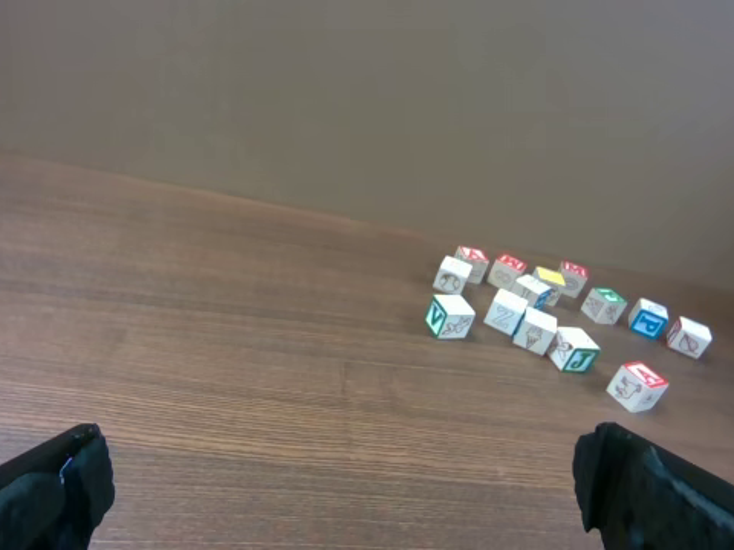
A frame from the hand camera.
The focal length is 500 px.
the cube @ column 636, row 387_width: 3.8 centimeters
camera-to-cube @ column 636, row 387 distance: 42.0 centimeters
